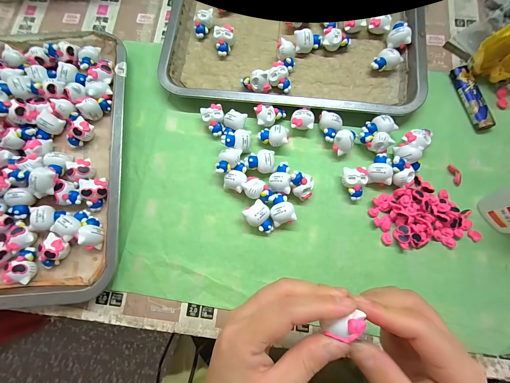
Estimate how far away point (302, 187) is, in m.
0.246
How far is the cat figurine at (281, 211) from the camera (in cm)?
25.6
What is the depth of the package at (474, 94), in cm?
28.6
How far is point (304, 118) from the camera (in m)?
0.271
